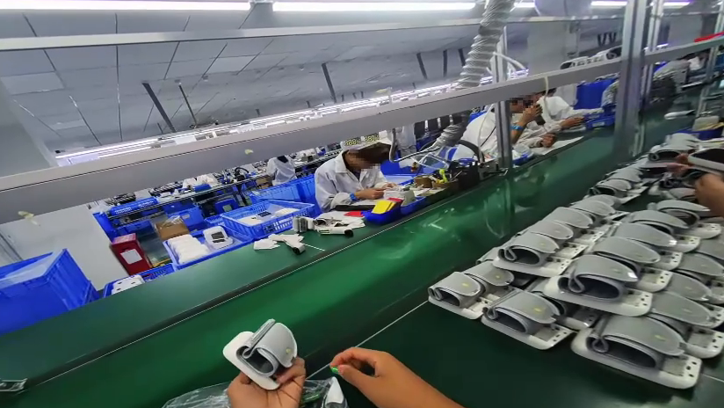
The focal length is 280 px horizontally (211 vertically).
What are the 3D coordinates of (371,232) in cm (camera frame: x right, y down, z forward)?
(2.3, 14.3, 108.1)

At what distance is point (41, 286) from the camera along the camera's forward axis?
0.770 m

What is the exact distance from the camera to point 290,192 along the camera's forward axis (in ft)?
10.830

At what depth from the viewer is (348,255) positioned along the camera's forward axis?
1164 mm

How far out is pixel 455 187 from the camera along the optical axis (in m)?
1.525

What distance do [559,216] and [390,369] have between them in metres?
0.566

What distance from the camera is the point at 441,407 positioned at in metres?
0.319

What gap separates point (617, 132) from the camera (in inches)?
56.33

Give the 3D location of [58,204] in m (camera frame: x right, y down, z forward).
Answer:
(-0.301, -0.002, 0.200)

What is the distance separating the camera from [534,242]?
1.991 ft

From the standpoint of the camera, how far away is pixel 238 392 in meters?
0.314

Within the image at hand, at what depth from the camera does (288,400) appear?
32.2 centimetres

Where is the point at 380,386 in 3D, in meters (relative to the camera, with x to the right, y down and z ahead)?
(0.020, 0.287, 0.336)
